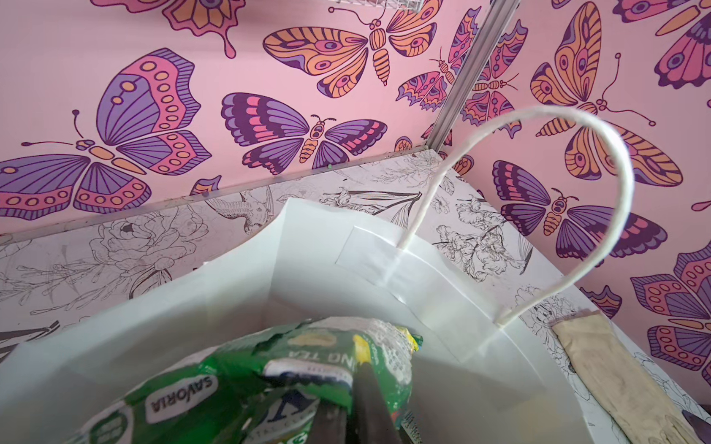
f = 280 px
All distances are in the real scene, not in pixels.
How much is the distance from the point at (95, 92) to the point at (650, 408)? It's about 85.9 cm.
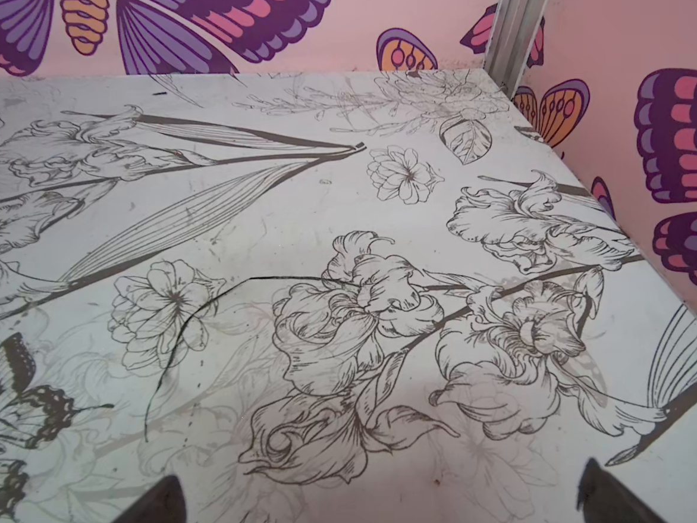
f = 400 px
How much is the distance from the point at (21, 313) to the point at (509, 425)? It's about 24.0 cm.
